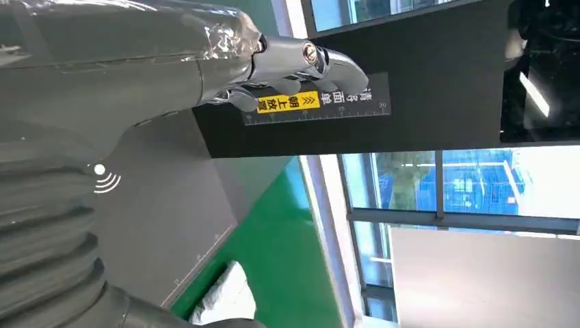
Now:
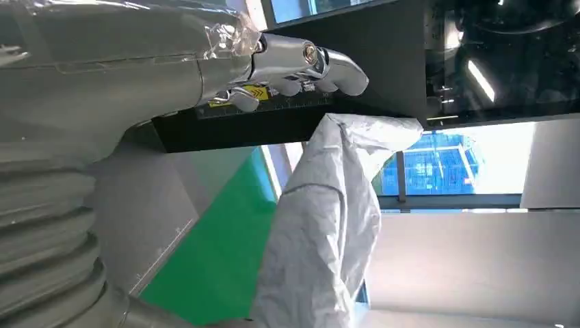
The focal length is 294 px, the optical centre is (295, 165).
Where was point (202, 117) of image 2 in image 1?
[249, 123]
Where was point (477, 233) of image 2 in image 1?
[521, 258]
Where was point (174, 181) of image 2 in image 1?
[215, 187]
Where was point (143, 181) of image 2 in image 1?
[187, 185]
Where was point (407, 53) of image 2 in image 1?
[482, 62]
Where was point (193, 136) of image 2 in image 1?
[238, 142]
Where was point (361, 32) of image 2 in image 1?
[430, 38]
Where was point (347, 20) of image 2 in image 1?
[414, 26]
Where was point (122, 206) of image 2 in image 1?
[166, 209]
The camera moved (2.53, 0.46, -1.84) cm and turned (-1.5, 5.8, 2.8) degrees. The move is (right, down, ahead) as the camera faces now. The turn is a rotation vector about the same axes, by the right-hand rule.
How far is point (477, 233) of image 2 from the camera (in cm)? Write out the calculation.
Same point in image 1: (521, 258)
Lens distortion: small
Corrected for the turn = (521, 258) rotated by (1.5, -5.8, -2.8) degrees = (479, 234)
Parallax in x = 479 - 477 = 2 px, too small to triangulate
Depth: about 271.7 cm
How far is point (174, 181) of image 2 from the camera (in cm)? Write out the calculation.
Same point in image 1: (215, 187)
Lens distortion: small
Corrected for the turn = (215, 187) rotated by (1.5, -5.8, -2.8) degrees = (183, 185)
Parallax in x = 183 - 174 = 9 px, too small to triangulate
Depth: about 50.6 cm
